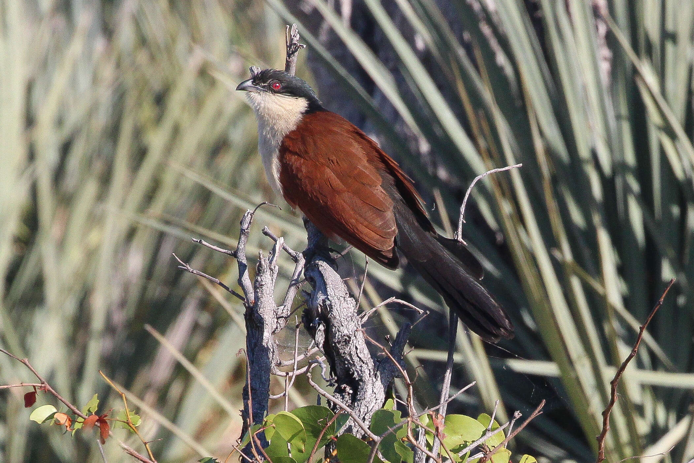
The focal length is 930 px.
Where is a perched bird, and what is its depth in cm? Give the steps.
Position in the image: (361, 194)
Opposite edges: (242, 82), (509, 337)
Size in the image = sqrt((509 - 242)^2 + (337 - 82)^2) = 369 px
Actual size: about 36.5 cm
Depth = focal length * actual size / size in the image = 930 * 36.5 / 369 = 92.0 cm
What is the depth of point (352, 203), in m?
0.902
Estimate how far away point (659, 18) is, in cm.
110.4
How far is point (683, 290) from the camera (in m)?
1.006
